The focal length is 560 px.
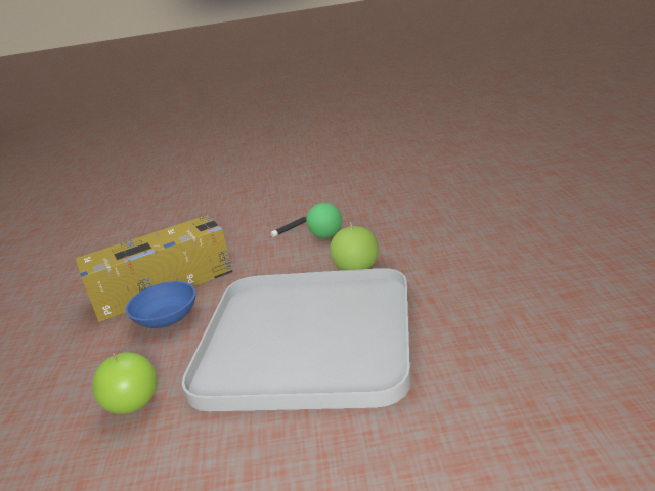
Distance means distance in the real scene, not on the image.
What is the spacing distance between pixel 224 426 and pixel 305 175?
0.69 metres

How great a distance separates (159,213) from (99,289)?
14.32 inches

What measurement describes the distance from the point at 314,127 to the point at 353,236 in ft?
2.59

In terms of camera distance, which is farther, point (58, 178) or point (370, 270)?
point (58, 178)

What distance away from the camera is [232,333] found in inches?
27.33

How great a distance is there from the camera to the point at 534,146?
113.6cm

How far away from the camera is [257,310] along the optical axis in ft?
2.41

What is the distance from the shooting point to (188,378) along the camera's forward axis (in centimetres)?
61.7

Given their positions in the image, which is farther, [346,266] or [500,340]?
[346,266]

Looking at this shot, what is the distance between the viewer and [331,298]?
0.74 meters

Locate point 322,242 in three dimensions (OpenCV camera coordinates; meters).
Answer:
(-0.007, -0.004, 0.886)

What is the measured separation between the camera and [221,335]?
2.282 feet

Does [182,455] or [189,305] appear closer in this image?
[182,455]

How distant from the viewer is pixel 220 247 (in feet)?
2.68

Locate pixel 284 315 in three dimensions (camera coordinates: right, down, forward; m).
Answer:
(-0.055, 0.089, 0.715)

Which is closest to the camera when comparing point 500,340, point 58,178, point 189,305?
point 500,340

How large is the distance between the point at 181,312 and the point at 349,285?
22.1cm

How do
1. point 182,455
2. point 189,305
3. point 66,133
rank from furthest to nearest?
1. point 66,133
2. point 189,305
3. point 182,455

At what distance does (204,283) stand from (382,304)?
0.902ft

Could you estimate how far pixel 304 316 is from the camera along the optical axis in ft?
2.32

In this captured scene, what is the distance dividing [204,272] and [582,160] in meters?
0.72

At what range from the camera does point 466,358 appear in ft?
1.97

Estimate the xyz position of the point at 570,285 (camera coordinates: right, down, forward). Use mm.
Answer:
(300, 50, 693)
